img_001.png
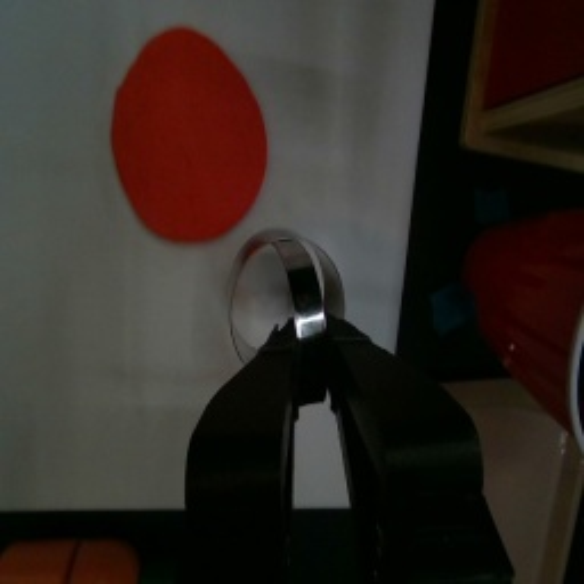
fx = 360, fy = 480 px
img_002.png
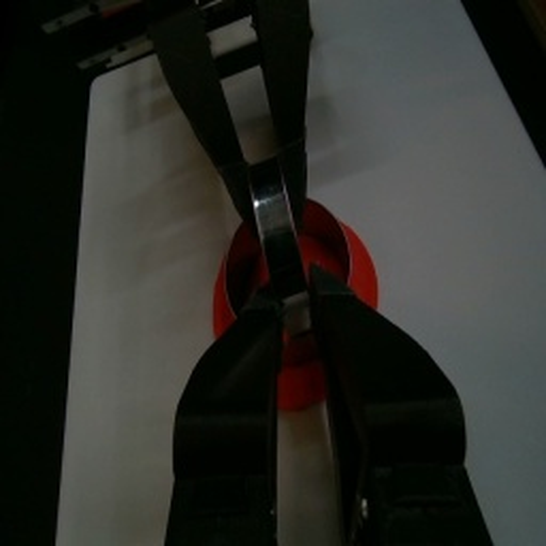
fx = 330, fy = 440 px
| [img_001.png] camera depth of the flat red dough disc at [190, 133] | 8.7 inches |
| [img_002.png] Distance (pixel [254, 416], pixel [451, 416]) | 1.7 inches |
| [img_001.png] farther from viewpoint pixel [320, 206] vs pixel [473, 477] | Pixel [320, 206] |
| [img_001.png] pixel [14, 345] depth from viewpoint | 8.7 inches |
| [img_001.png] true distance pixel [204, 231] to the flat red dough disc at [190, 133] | 1.8 inches |
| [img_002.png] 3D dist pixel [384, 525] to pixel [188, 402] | 1.8 inches |
